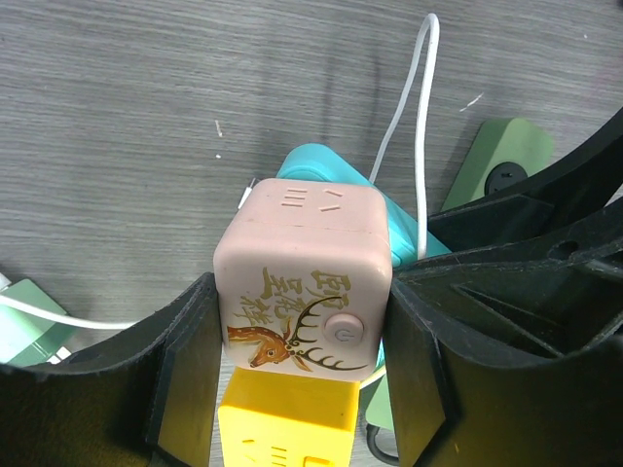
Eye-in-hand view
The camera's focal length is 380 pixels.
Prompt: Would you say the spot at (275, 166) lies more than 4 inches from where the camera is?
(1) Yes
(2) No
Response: 1

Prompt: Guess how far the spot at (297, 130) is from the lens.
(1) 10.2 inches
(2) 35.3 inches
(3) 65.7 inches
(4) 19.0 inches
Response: 1

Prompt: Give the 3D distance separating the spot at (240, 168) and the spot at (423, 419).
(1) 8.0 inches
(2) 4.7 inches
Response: 1

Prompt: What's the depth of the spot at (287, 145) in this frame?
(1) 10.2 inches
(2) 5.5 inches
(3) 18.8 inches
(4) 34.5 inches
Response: 1

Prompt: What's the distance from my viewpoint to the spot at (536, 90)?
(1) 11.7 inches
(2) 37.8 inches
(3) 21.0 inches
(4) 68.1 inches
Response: 1

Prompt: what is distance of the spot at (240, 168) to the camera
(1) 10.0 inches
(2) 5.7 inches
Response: 1

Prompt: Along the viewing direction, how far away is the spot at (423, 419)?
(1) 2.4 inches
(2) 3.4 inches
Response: 2

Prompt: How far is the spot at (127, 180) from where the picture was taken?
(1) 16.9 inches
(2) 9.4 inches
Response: 2

